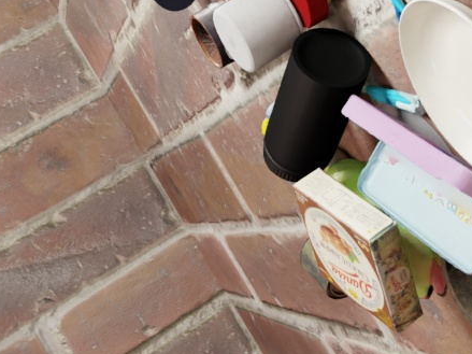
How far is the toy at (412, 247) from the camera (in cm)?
117.5
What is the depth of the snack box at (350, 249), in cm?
108.7
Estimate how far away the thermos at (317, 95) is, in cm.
111.6
